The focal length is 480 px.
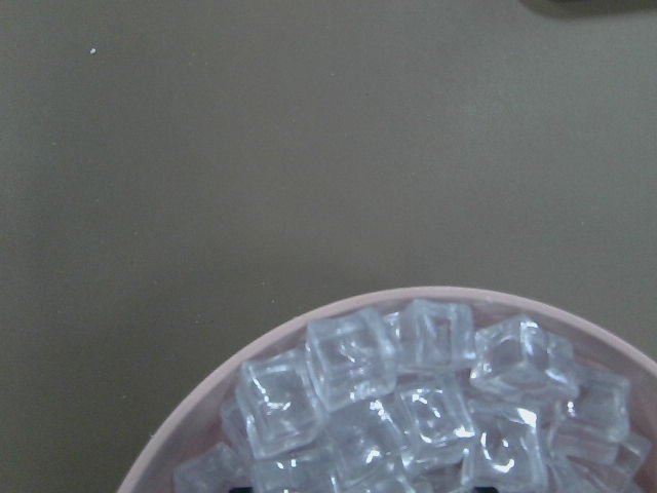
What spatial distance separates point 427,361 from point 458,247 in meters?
0.118

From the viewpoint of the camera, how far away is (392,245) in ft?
0.823

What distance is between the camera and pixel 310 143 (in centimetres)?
26.5

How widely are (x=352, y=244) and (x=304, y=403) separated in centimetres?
12.2

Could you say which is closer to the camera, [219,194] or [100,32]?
[219,194]

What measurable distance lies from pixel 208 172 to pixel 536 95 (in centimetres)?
19.3

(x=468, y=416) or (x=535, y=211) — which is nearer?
(x=468, y=416)

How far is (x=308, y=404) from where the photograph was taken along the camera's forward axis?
140mm

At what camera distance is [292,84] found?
0.899 ft

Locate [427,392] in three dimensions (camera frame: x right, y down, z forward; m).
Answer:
(0.030, 0.044, 0.146)

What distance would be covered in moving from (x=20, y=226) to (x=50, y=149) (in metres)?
0.045

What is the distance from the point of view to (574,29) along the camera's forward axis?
29.0cm

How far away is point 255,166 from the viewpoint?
26.0 cm

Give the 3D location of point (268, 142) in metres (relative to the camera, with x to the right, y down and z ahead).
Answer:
(-0.033, -0.059, 0.264)

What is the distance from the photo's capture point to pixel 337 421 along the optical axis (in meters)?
0.142

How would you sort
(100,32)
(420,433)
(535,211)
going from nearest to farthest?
(420,433) → (535,211) → (100,32)

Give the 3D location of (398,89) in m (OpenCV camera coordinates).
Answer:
(0.040, -0.092, 0.275)

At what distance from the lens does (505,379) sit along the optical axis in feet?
0.486

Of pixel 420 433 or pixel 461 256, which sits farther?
pixel 461 256

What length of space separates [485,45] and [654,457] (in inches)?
9.04

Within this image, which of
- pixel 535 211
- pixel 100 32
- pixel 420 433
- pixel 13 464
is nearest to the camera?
pixel 420 433

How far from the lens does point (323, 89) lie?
0.899 feet

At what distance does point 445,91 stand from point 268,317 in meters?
0.163
